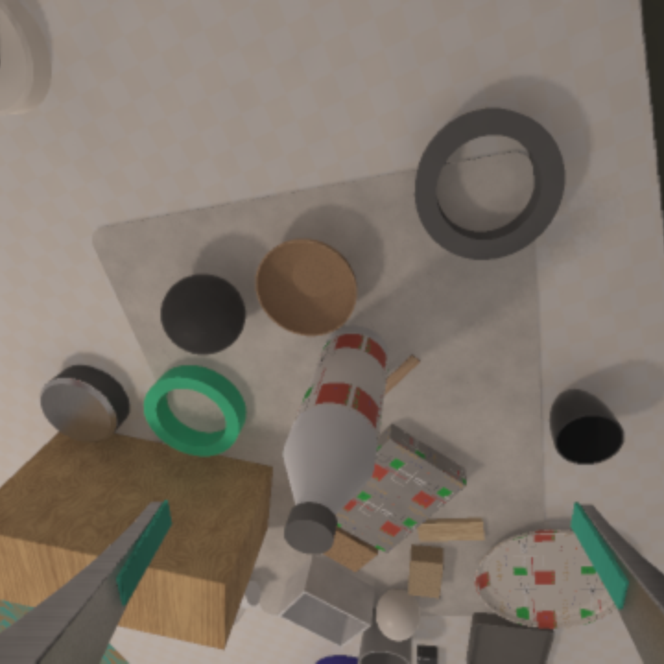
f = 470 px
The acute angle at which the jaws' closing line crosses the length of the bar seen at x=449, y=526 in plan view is 10°.
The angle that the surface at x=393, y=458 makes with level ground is 0°.
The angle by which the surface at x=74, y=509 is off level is 90°.
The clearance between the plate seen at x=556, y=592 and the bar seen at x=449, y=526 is 1.1 centimetres.
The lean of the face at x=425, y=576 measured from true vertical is 90°.
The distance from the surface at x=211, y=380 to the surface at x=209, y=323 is 11.0 centimetres.
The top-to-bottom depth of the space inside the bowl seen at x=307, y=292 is 3.1 centimetres.
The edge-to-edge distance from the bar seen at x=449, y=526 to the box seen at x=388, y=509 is 0.8 centimetres.
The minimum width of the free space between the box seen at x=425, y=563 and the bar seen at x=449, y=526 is 1.4 centimetres.
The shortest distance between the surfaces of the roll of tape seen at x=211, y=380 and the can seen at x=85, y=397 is 3.0 centimetres.
